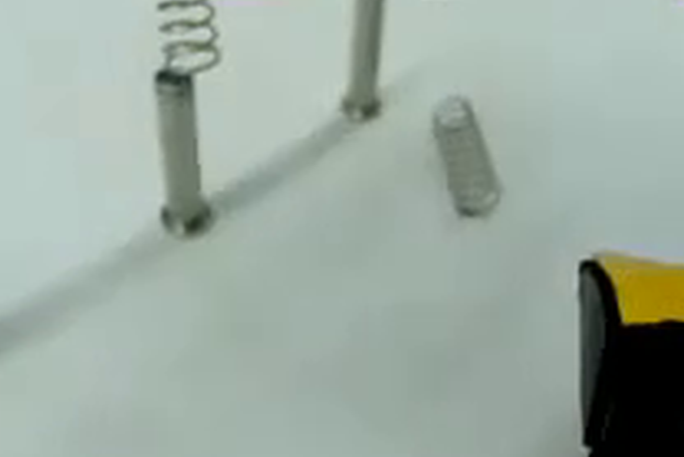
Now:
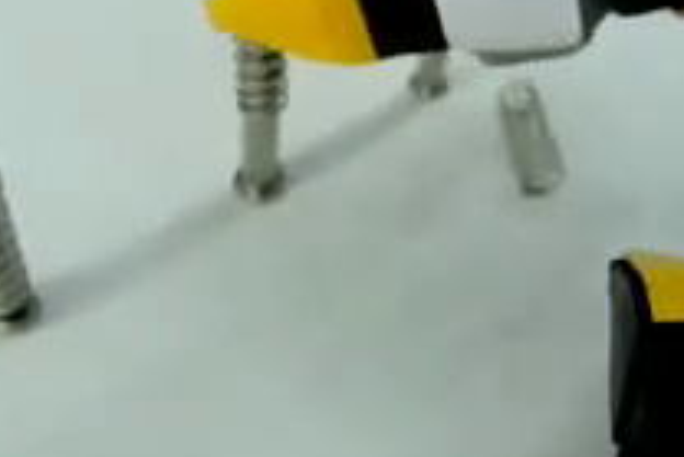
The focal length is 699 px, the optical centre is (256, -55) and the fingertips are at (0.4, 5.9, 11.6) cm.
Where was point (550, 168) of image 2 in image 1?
[487, 188]
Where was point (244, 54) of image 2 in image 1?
[163, 95]
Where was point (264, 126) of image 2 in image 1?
[186, 162]
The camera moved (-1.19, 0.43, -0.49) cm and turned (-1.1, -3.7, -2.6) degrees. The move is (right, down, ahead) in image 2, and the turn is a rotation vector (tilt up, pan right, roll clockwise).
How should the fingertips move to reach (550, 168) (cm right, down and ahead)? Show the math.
Same point in image 1: (487, 188)
Lens distortion: too large to triangulate
Depth ≈ 21.8 cm
Right of the camera ≈ 10.2 cm
Down from the camera ≈ 7.7 cm
From the fingertips = (right, down, depth) - fingertips = (10.2, 7.7, 21.8) - (0.4, 5.9, 11.6) = (9.8, 1.8, 10.2) cm
Would closing now pinch that exact spot? no
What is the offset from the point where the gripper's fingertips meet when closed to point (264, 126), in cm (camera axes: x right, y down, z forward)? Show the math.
Same point in image 1: (186, 162)
Lens distortion: small
With the camera's turn undone = (186, 162) rotated by (1.1, 3.7, 2.6) degrees = (222, 144)
Disparity in x = 222 - 264 = -42 px
Pixels from centre = 222 - 256 = -34 px
Depth = (focal length × move right - pixels from centre × move ahead) / disparity = (699 × (-1.19) - (-34) × (-0.49)) / (-42) = (-831.81 - 16.66) / (-42) = -848.47 / (-42) = 20.2 cm
Right of the camera ≈ 0.2 cm
Down from the camera ≈ 5.4 cm
From the fingertips = (right, down, depth) - fingertips = (0.2, 5.4, 20.2) - (0.4, 5.9, 11.6) = (-0.2, -0.5, 8.6) cm
Would closing now pinch that exact spot? no
